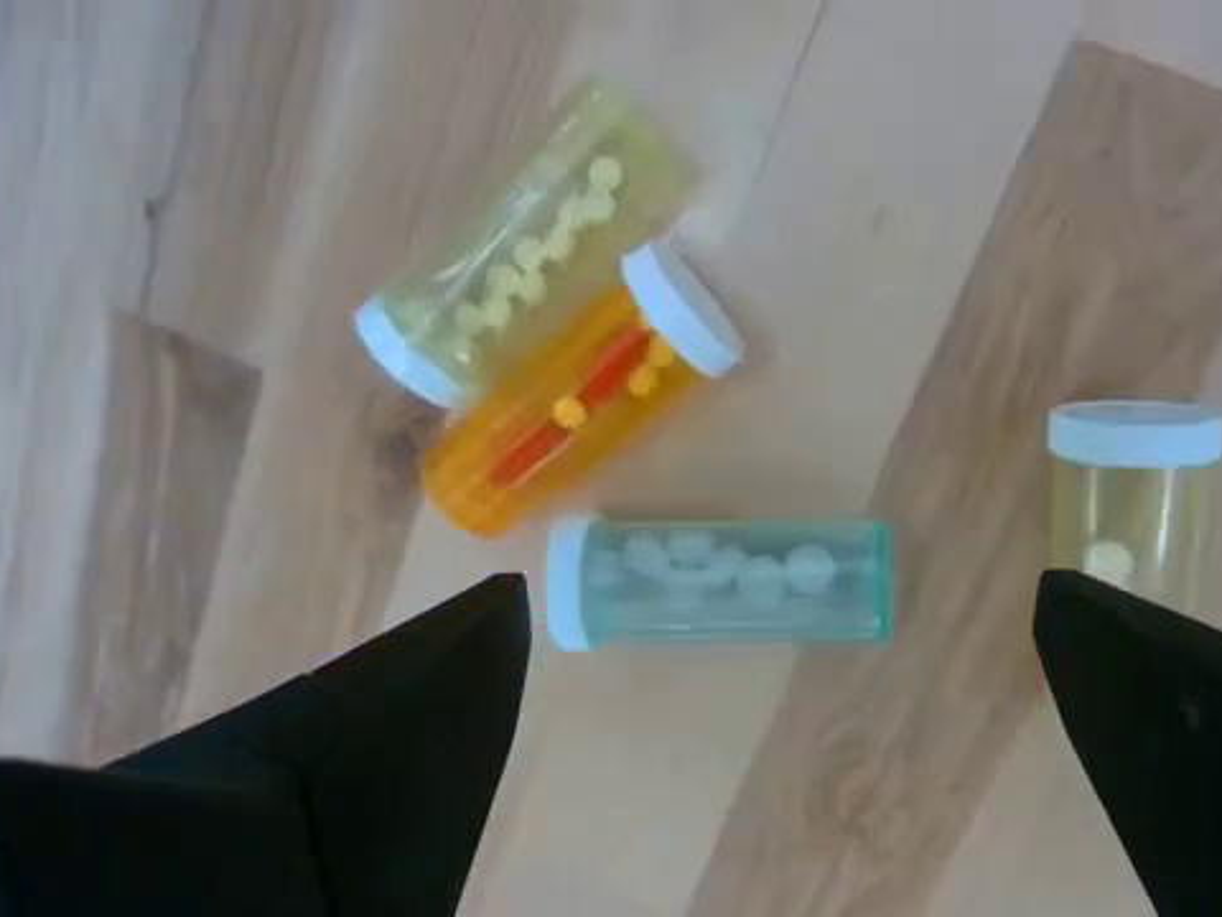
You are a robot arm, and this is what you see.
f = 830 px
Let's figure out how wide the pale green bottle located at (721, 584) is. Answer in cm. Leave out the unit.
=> 2.2
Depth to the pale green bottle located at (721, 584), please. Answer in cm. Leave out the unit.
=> 15.7
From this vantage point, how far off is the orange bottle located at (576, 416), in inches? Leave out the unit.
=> 6.2
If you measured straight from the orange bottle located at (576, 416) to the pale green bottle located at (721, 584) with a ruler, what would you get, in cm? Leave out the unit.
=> 4.2
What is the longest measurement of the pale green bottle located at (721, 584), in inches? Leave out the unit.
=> 2.5
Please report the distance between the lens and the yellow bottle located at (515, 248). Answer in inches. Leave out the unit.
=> 6.3
